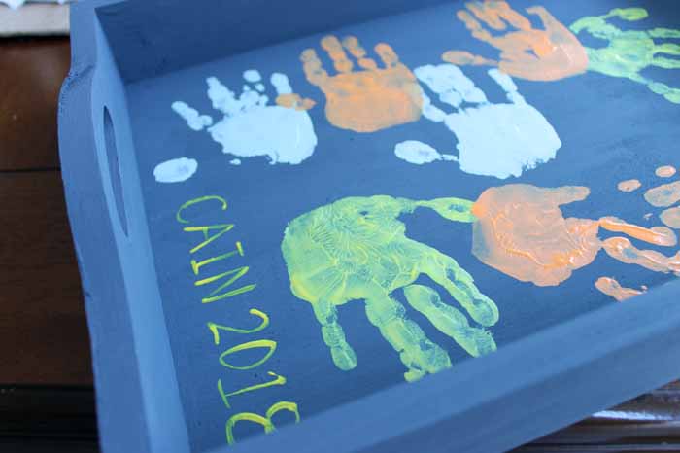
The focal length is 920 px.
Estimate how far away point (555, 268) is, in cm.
55.2
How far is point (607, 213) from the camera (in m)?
0.577
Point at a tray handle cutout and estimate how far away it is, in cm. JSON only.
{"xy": [115, 169], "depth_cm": 56.2}
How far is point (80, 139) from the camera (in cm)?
50.8
